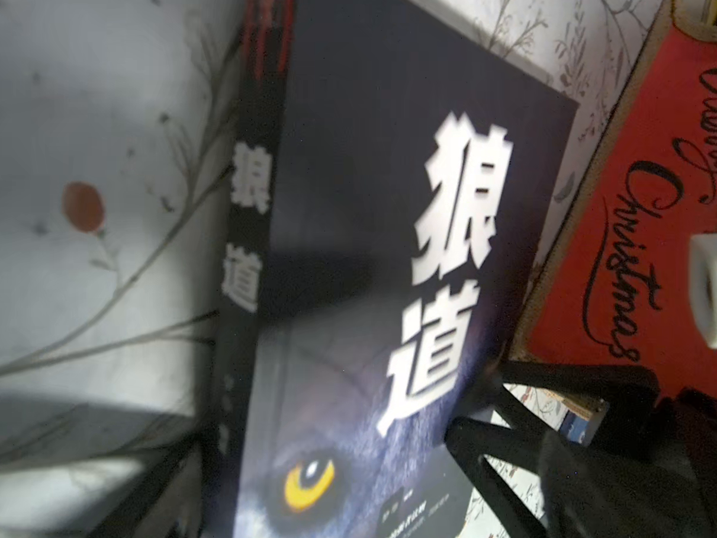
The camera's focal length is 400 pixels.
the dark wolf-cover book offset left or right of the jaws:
right 0.6 cm
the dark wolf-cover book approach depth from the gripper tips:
2.4 cm
